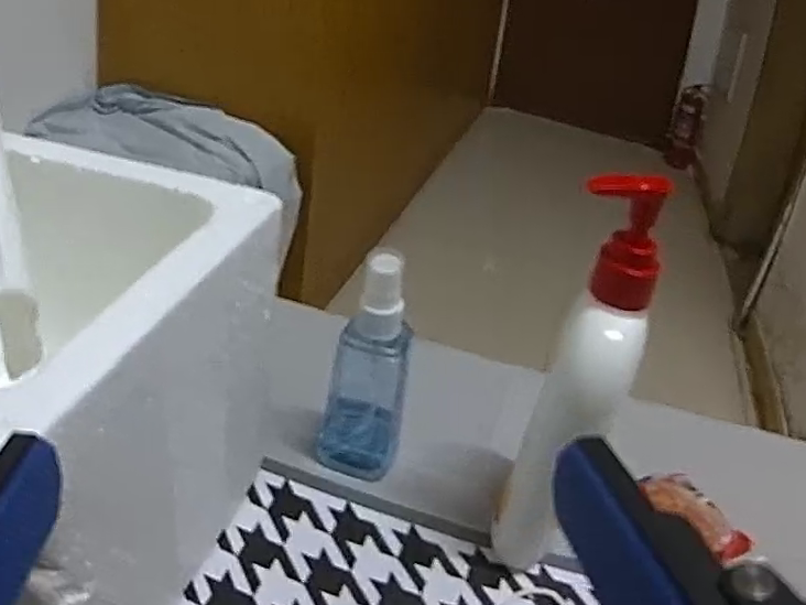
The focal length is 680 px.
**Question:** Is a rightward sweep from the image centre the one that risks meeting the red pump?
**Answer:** yes

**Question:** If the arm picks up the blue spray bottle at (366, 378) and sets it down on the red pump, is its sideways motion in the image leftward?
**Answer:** no

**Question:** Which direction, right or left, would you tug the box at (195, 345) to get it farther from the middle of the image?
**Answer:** left

